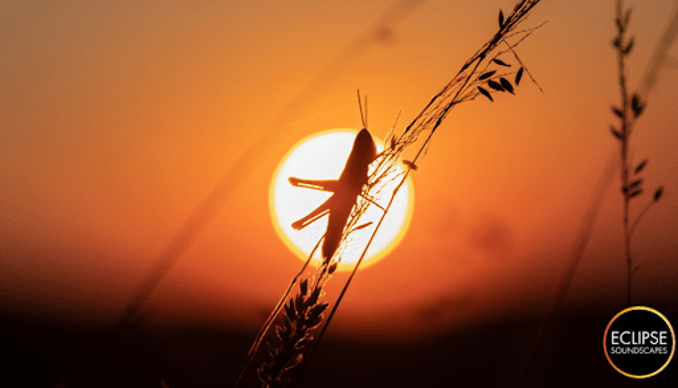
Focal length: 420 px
measured depth of the grasshopper (cm):
10.0
the grasshopper maximum length (cm):
3.2
